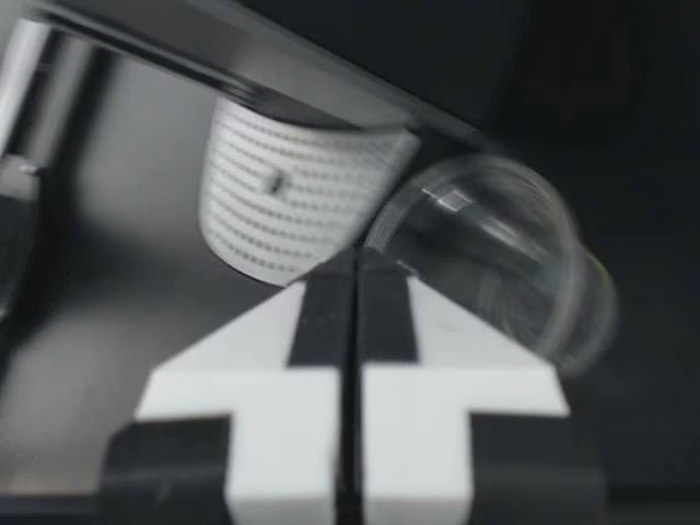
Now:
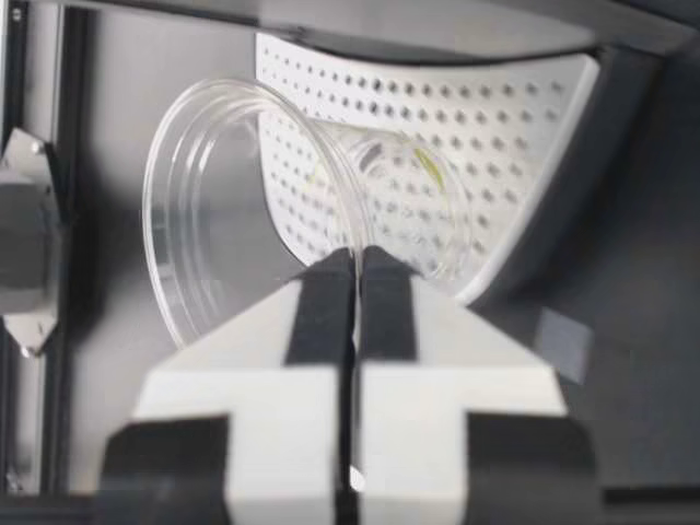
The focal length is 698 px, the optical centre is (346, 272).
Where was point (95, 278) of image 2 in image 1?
[52, 282]
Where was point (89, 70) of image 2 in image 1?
[89, 118]
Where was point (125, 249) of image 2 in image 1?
[84, 259]
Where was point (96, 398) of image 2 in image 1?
[26, 385]
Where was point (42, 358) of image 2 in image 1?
out of view
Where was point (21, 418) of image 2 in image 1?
out of view
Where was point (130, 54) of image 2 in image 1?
[127, 109]
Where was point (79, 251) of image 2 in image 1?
[43, 259]
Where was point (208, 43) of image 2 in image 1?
[189, 108]
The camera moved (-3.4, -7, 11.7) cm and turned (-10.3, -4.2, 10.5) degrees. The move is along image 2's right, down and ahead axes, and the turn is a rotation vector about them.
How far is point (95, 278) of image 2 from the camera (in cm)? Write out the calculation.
Match in image 1: (52, 282)
Lens distortion: small
Corrected for the turn = (52, 282) rotated by (10.3, 4.2, -10.5) degrees = (104, 206)
Parallax in y = 206 - 278 = -72 px
Pixels from centre = 206 - 272 = -66 px
Depth = (focal length · move down - pixels from centre · move ahead) / parallax = (698 · (-7) - (-66) · 11.7) / (-72) = (-4886 - (-772.2)) / (-72) = -4113.8 / (-72) = 57.1 cm
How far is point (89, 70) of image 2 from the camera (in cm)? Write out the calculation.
Match in image 1: (89, 118)
Lens distortion: small
Corrected for the turn = (89, 118) rotated by (10.3, 4.2, -10.5) degrees = (98, 34)
Parallax in y = 34 - 70 = -36 px
Pixels from centre = 34 - 272 = -238 px
Depth = (focal length · move down - pixels from centre · move ahead) / parallax = (698 · (-7) - (-238) · 11.7) / (-36) = (-4886 - (-2784.6)) / (-36) = -2101.4 / (-36) = 58.4 cm
